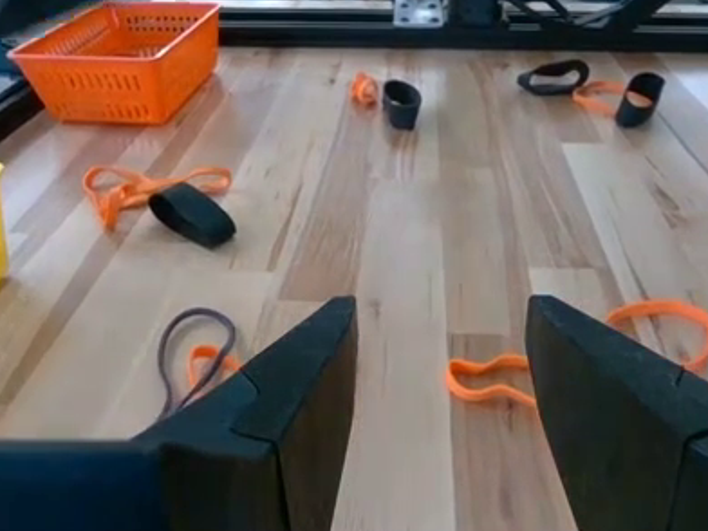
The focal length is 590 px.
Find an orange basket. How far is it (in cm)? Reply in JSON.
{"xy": [116, 67], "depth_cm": 41.5}
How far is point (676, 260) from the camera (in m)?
0.31
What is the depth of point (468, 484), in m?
0.21
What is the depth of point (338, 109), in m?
0.47
